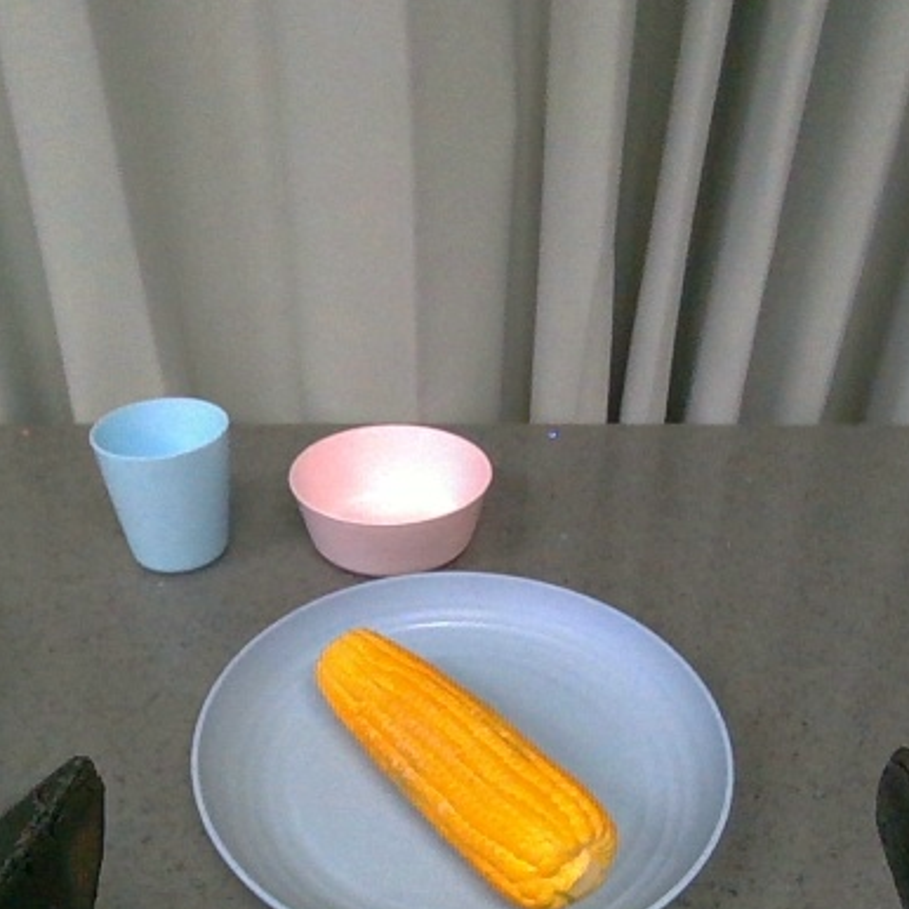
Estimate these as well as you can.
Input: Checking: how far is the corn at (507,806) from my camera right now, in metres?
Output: about 0.338 metres
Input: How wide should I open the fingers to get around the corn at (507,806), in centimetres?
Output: about 4.8 centimetres
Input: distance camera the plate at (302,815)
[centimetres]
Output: about 38.5 centimetres
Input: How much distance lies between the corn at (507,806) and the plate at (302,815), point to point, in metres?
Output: about 0.093 metres
